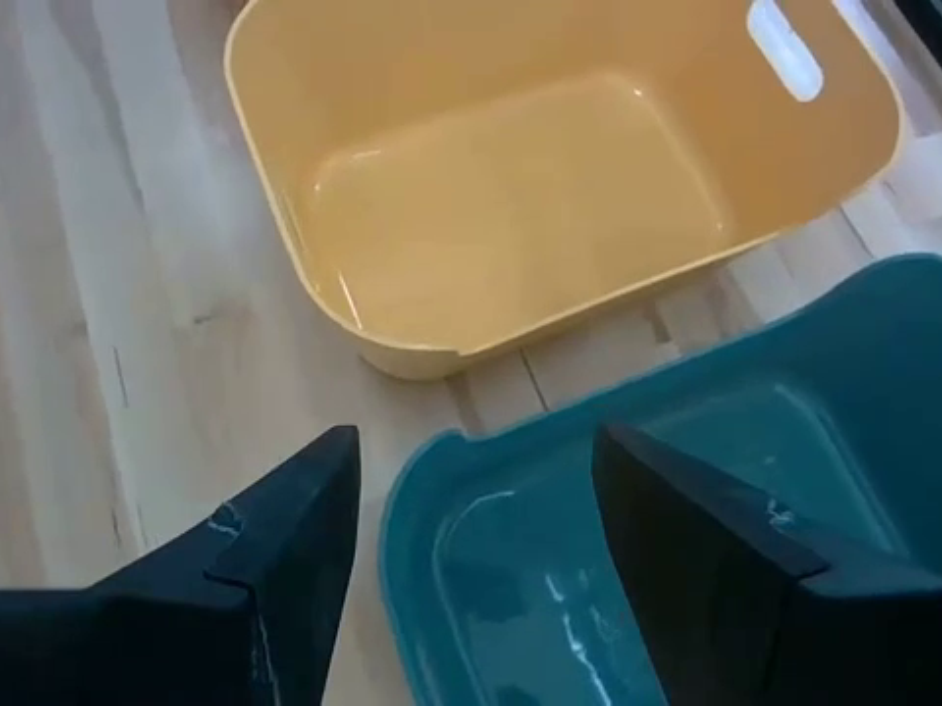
Query: Lateral offset direction of the teal plastic bin @ <819, 416> relative to the TCP: left or right? Answer in a sentence.
Result: Horizontally, the teal plastic bin @ <819, 416> is offset from the gripper to the right.
Query: How far does the hand have to reach forward to get level with the teal plastic bin @ <819, 416>? Answer in a sentence.
Result: In the gripper's forward direction, the gap from the tips to the teal plastic bin @ <819, 416> measures 21.5 centimetres.
